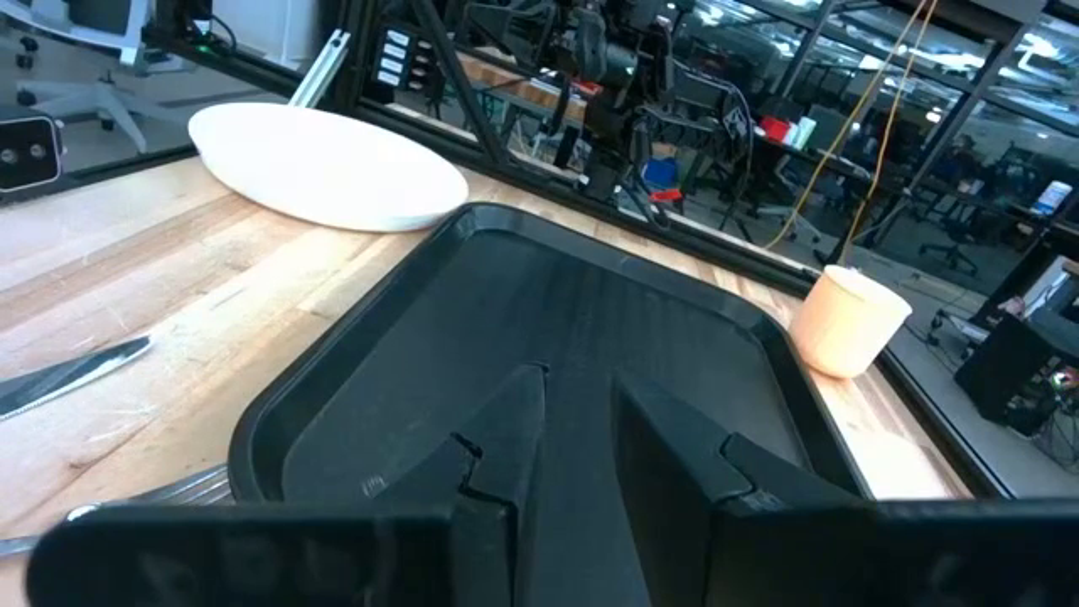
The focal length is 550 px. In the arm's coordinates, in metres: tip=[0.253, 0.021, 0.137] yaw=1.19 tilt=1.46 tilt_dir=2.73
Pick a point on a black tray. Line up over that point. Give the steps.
Black tray: at (557, 321)
Going straight down, the gripper lands: below the picture
Gap right in the picture: about 0.047 m
Gap up in the picture: about 0.303 m
Picture right, in the arm's axes = (cos(yaw), sin(yaw)) = (cos(1.19), sin(1.19)) = (0.372, 0.928)
Picture up, in the arm's axes = (-sin(yaw), cos(yaw)) = (-0.928, 0.372)
Move = gap right * picture right + gap up * picture up = 0.047 * (0.372, 0.928) + 0.303 * (-0.928, 0.372) = (-0.264, 0.156) m
Goal = tip + move = (0.253, 0.021) + (-0.264, 0.156) = (-0.011, 0.177) m
Distance to move = sqrt((-0.264)^2 + 0.156^2) = 0.307 m
Lined up already (within 0.02 m)? 0.307 >= 0.02, so no
